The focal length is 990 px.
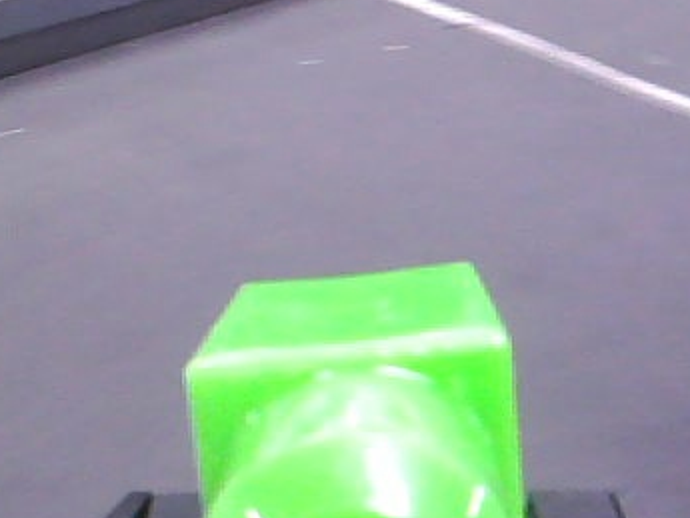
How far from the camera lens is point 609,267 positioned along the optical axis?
2.417ft

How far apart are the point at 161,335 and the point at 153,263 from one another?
8.9 centimetres

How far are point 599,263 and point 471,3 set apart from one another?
559 mm

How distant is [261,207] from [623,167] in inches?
12.47

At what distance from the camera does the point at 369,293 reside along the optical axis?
133 mm

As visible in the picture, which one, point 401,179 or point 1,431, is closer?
point 1,431

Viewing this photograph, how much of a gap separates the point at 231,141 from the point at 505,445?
83.0 centimetres

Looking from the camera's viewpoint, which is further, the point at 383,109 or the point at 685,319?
the point at 383,109

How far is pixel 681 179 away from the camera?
0.840 metres

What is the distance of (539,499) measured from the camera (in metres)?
0.116

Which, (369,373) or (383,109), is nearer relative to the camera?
(369,373)

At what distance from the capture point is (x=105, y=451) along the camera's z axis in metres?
0.593

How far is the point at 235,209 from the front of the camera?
2.685 ft

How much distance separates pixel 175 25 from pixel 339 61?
0.707ft

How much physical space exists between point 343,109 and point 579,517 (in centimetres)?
87.5

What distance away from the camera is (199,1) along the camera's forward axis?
1159mm

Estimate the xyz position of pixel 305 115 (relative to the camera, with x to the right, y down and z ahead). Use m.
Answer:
(-0.039, -0.140, 0.963)

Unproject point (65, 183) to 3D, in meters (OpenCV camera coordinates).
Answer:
(-0.241, -0.065, 0.859)

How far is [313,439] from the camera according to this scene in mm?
95

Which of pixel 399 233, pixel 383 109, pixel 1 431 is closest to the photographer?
pixel 1 431

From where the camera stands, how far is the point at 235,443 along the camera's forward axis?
104 mm

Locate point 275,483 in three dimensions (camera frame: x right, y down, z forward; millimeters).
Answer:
(-7, 21, 92)

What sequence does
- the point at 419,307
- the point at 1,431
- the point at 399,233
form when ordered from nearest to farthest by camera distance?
the point at 419,307, the point at 1,431, the point at 399,233
